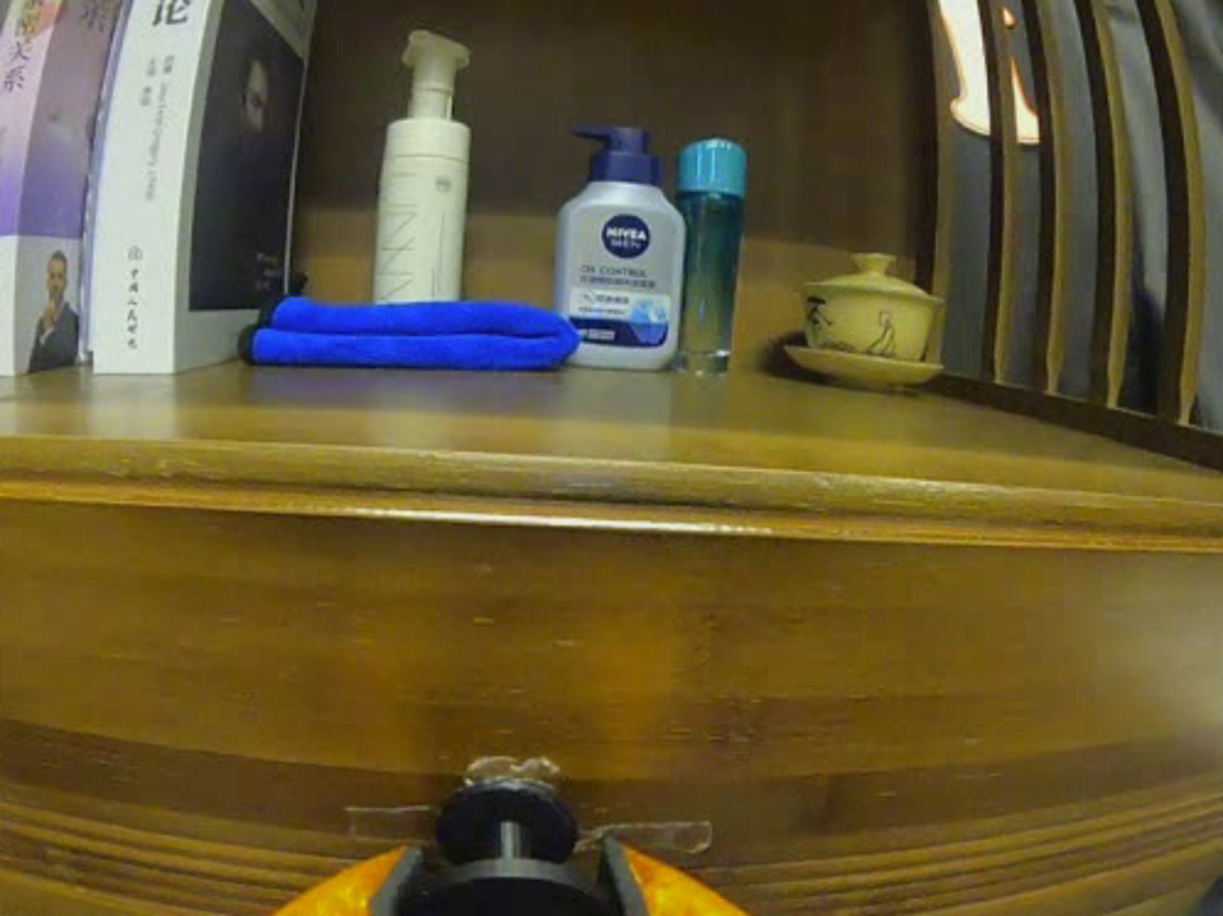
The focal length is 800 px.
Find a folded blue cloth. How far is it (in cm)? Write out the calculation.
Location: (411, 337)
Endpoints: (254, 332), (576, 336)
Size in pixels = √((576 - 254)² + (336 - 332)²) = 322 px
Real size ≈ 13.1 cm
Distance from the camera = focal length · real size / size in pixels = 800 · 13.1 / 322 = 32.5 cm
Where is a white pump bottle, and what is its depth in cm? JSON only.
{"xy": [423, 170], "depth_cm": 34.0}
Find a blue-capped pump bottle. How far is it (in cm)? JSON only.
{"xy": [620, 249], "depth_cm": 34.8}
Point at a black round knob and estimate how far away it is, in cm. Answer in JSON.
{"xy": [507, 895], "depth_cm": 11.9}
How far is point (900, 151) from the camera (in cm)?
45.3
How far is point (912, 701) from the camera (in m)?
0.153
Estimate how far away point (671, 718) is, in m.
0.151
